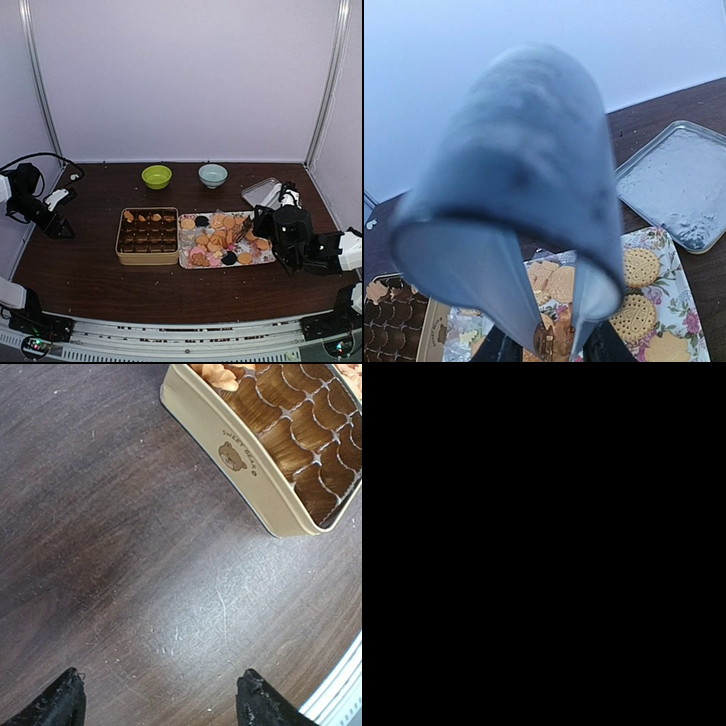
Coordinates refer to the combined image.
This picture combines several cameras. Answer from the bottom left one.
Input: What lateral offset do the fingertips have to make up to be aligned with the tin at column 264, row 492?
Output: About 0.079 metres right.
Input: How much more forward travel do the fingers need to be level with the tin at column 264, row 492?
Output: 0.119 metres or so.
